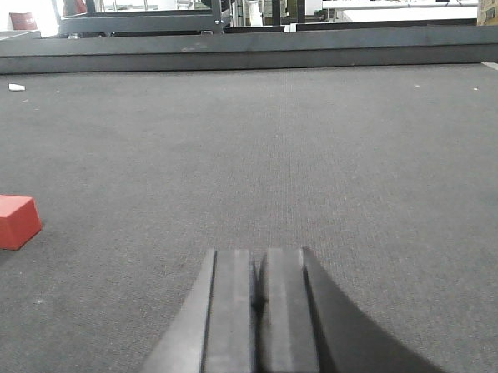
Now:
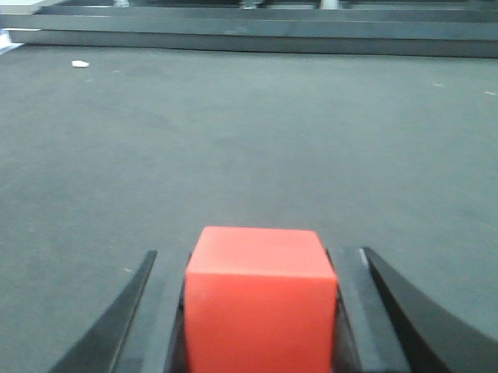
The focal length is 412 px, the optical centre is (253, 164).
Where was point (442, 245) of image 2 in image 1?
[474, 234]
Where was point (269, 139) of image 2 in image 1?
[237, 142]
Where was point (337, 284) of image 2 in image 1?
moved
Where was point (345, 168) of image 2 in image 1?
[332, 163]
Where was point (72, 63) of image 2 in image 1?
[6, 87]
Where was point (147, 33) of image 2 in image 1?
[95, 55]
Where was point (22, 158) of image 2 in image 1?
out of view
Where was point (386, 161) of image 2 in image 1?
[379, 153]
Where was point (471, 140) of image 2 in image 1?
[470, 129]
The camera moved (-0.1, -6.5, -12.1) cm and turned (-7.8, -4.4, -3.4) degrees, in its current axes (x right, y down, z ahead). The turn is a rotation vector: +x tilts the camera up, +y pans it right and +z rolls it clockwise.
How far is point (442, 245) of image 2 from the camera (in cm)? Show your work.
Match in image 1: (474, 234)
Lens distortion: small
Corrected for the turn = (474, 234) rotated by (7.8, 4.4, 3.4) degrees = (509, 193)
Parallax in x = 509 − 442 = 67 px
Pixels from centre = 509 − 253 = 256 px
Depth = (focal length × move right − pixels from centre × move ahead) / parallax = (412 × (-0.1) − 256 × (-12.1)) / 67 = (-41.2 − (-3097.6)) / 67 = 3056.4 / 67 = 45.6 cm
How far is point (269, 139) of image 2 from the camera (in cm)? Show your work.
Match in image 1: (237, 142)
Lens distortion: small
Corrected for the turn = (237, 142) rotated by (7.8, 4.4, 3.4) degrees = (272, 85)
Parallax in y = 85 − 139 = -54 px
Pixels from centre = 85 − 164 = -79 px
Depth = (focal length × move down − pixels from centre × move ahead) / parallax = (412 × (-6.5) − (-79) × (-12.1)) / (-54) = (-2678 − 955.9) / (-54) = -3633.9 / (-54) = 67.3 cm
